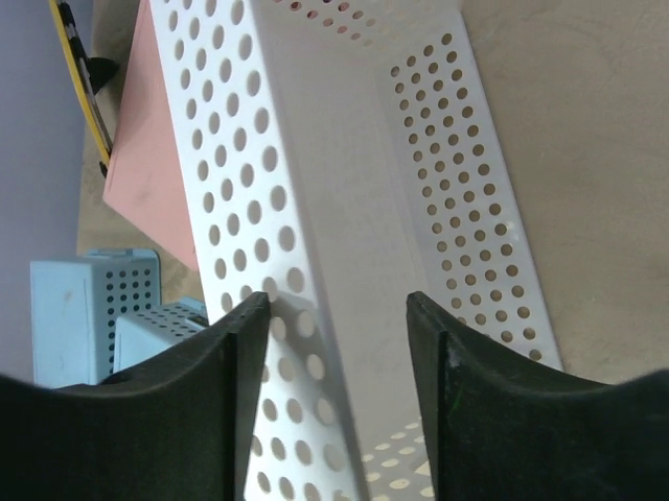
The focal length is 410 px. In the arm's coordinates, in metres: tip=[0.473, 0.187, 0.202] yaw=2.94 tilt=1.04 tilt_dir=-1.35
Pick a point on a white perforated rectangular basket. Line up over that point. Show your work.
White perforated rectangular basket: at (335, 208)
Going straight down, the gripper lands at: (338, 299)
Error right in the picture ≈ -0.064 m
Error up in the picture ≈ 0.048 m
Picture right, in the arm's axes = (cos(yaw), sin(yaw)) = (cos(2.94), sin(2.94)) = (-0.980, 0.200)
Picture up, in the arm's axes = (-sin(yaw), cos(yaw)) = (-0.200, -0.980)
Move = error right × picture right + error up × picture up = -0.064 × (-0.980, 0.200) + 0.048 × (-0.200, -0.980) = (0.053, -0.060) m
Target = tip + move = (0.473, 0.187) + (0.053, -0.060) = (0.526, 0.127) m
Distance to move = √(0.053² + (-0.060)²) = 0.080 m
Lined up already (within 0.02 m)? 0.080 ≥ 0.02, so no
